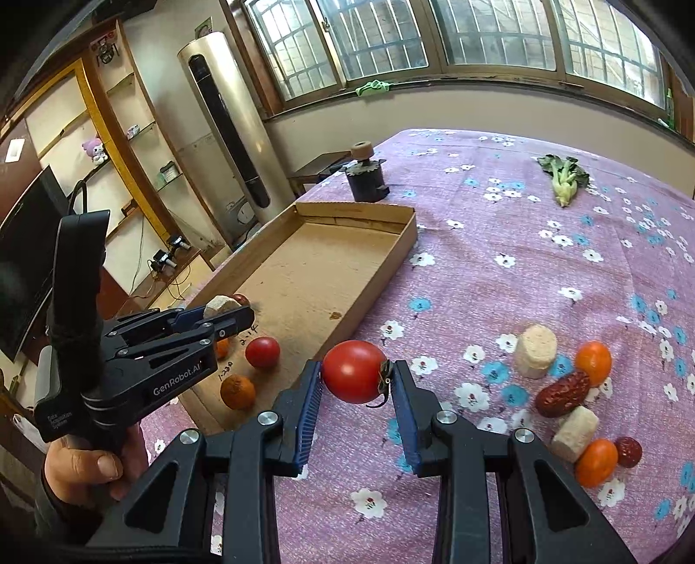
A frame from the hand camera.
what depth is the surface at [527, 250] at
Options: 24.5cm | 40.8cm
24.5cm

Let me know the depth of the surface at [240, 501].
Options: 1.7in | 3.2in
1.7in

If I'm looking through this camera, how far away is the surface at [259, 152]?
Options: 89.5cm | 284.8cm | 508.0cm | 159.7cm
159.7cm

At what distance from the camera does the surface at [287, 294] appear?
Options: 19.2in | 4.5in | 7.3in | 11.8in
11.8in

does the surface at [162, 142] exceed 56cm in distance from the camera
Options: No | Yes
Yes

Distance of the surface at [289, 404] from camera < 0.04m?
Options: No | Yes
No

